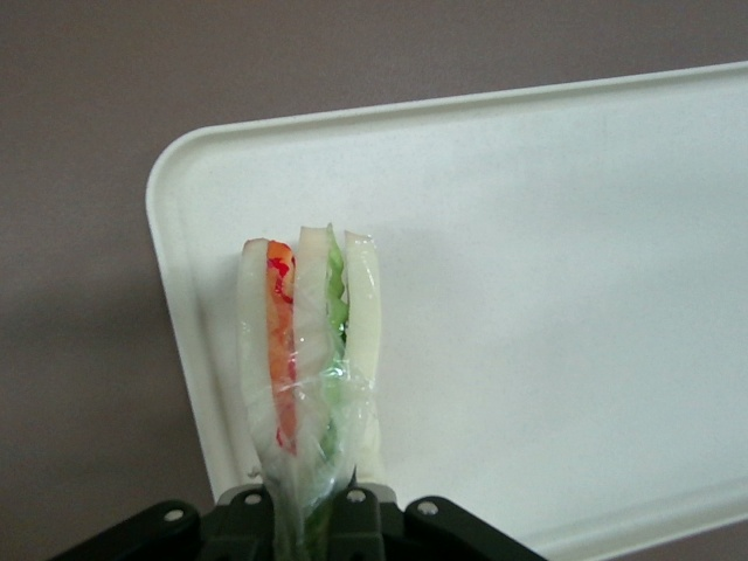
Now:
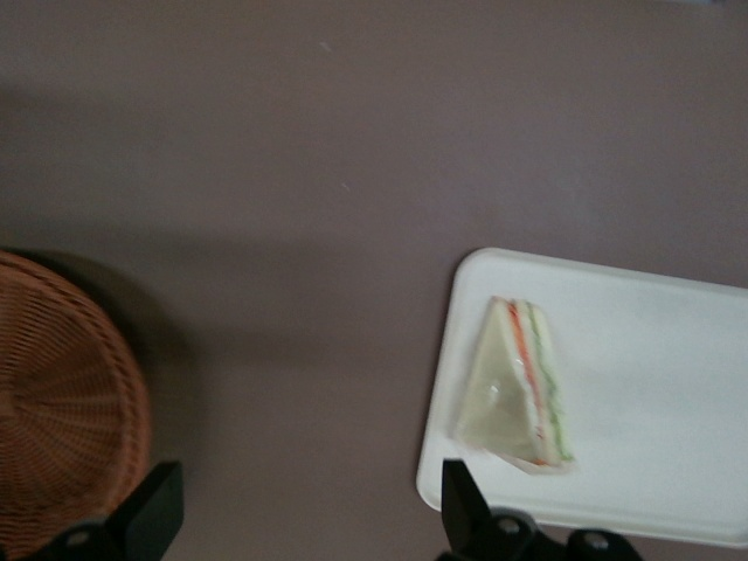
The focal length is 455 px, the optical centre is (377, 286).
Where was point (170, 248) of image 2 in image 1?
out of view
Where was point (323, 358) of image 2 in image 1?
out of view
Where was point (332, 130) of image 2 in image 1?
out of view
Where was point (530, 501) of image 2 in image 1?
hidden
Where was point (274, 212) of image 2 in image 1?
out of view
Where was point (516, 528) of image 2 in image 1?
on the gripper
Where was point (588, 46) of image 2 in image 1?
out of view
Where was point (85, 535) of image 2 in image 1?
on the gripper
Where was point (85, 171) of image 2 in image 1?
out of view
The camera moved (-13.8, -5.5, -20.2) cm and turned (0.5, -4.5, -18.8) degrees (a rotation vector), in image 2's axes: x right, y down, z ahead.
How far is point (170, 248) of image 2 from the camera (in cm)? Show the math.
Same point in image 1: out of view, so can't triangulate
Estimated depth ≈ 41.3 cm
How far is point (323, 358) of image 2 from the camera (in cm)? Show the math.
Same point in image 1: out of view, so can't triangulate
Estimated depth ≈ 43.5 cm
